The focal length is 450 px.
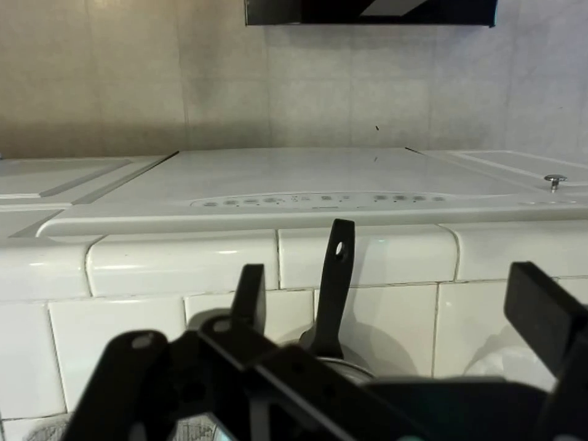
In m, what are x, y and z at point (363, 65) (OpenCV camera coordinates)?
(0.192, -0.427, 1.240)

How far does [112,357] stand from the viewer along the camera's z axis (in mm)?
103

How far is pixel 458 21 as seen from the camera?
109.5 centimetres

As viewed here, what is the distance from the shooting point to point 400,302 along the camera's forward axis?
39.6 centimetres

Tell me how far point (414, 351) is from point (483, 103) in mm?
1077

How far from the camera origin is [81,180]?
2.383 ft

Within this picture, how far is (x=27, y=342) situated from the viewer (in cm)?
38.4

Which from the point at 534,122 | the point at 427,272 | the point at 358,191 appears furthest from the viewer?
the point at 534,122

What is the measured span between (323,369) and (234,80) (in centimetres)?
122.6

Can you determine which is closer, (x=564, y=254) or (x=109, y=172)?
(x=564, y=254)

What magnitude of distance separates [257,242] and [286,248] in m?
0.025

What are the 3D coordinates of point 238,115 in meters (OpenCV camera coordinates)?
(-0.152, -0.290, 1.258)

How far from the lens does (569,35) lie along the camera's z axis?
1249 mm

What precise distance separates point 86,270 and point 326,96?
1.001m

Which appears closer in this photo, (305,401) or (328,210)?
(305,401)

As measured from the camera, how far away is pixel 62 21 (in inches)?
46.41

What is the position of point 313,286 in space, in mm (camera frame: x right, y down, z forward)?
(17, 57, 387)

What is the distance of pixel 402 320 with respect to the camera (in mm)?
402

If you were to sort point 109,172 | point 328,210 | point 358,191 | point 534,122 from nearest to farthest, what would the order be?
point 328,210
point 358,191
point 109,172
point 534,122

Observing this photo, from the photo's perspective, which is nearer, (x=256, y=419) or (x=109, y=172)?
(x=256, y=419)

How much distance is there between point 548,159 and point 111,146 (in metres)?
1.100

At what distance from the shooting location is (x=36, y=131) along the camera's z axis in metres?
1.248

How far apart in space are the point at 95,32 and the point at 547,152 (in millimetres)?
1314
